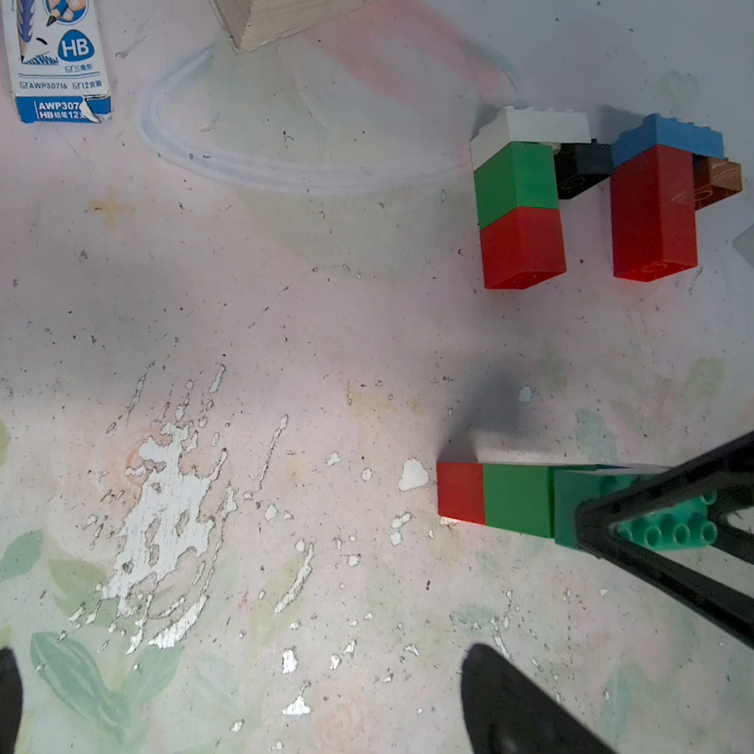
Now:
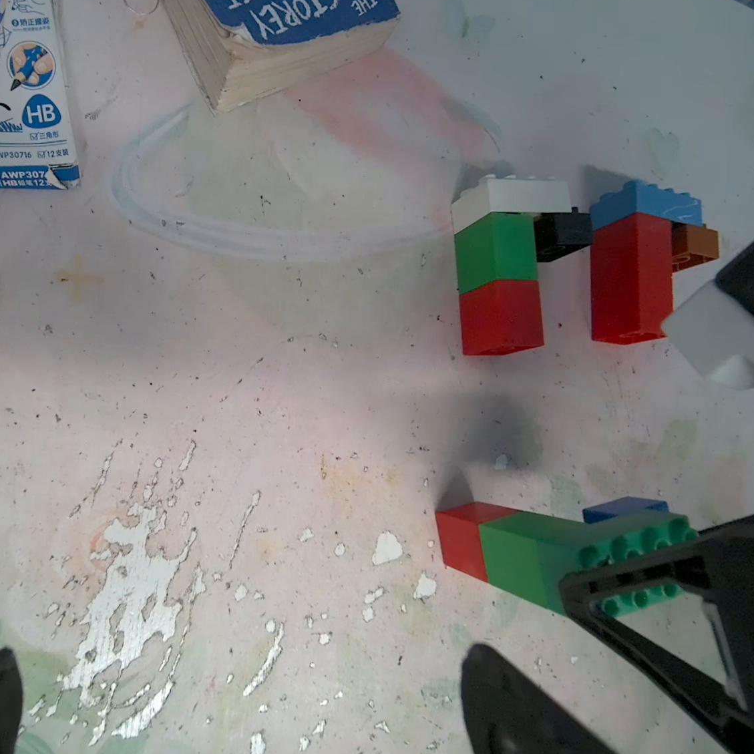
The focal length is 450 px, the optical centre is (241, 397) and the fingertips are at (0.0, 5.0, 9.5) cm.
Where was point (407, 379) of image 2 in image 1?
[429, 310]
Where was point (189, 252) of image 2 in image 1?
[215, 184]
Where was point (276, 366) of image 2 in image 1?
[301, 295]
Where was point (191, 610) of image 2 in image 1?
[223, 527]
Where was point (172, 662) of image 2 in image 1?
[206, 576]
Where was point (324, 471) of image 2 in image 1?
[349, 397]
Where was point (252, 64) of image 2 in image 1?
out of view
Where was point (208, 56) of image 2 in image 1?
out of view
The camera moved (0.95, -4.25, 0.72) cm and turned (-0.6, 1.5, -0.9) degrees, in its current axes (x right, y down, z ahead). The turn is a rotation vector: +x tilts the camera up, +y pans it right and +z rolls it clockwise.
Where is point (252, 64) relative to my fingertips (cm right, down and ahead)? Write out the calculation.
Same point in image 1: out of view, so can't triangulate
Depth ≈ 23.4 cm
Right of the camera ≈ 0.6 cm
Down from the camera ≈ -16.3 cm
From the fingertips = (right, down, depth) - fingertips = (0.6, -16.3, 23.4) - (0.0, 5.0, 9.5) = (0.6, -21.3, 13.9) cm
Is that point where the fingertips would close? no
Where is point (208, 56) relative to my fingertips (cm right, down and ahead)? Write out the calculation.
Same point in image 1: out of view, so can't triangulate
Depth ≈ 23.8 cm
Right of the camera ≈ -1.7 cm
Down from the camera ≈ -16.9 cm
From the fingertips = (right, down, depth) - fingertips = (-1.7, -16.9, 23.8) - (0.0, 5.0, 9.5) = (-1.7, -21.9, 14.3) cm
Is that point where the fingertips would close? no
